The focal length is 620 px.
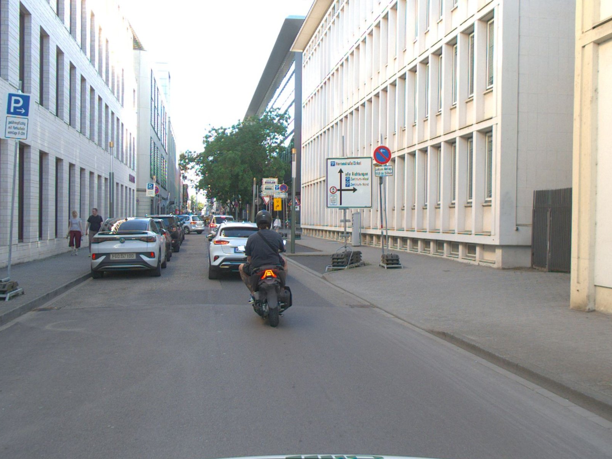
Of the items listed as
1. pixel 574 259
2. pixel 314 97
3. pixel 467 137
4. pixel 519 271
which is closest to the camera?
pixel 574 259

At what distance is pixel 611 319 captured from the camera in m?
9.11

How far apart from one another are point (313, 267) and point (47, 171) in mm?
10359

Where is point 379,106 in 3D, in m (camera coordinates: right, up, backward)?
(3.58, 5.74, -30.16)

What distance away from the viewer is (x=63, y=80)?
24.8m

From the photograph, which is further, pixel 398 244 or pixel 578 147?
pixel 398 244

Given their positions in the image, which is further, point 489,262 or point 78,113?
point 78,113

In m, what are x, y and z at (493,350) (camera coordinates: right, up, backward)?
(2.26, -1.39, -7.47)

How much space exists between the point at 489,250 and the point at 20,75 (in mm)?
15751

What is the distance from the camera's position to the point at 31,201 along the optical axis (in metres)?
20.2

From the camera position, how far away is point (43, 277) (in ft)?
51.9

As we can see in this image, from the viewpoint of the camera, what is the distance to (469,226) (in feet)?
65.0

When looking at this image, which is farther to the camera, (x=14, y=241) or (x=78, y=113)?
(x=78, y=113)

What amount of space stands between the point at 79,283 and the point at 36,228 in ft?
21.3

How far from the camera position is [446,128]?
21.4m

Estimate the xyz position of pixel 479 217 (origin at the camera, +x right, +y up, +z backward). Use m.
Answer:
(5.29, 0.36, -18.83)

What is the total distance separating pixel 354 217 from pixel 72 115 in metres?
14.1

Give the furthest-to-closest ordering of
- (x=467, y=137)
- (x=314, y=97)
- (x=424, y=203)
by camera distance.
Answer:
1. (x=314, y=97)
2. (x=424, y=203)
3. (x=467, y=137)

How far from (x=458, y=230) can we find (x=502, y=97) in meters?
4.62

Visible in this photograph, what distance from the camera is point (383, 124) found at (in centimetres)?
2903

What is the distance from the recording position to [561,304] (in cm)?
1087

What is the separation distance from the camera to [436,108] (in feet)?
74.2

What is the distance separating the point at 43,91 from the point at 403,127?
14.3 m
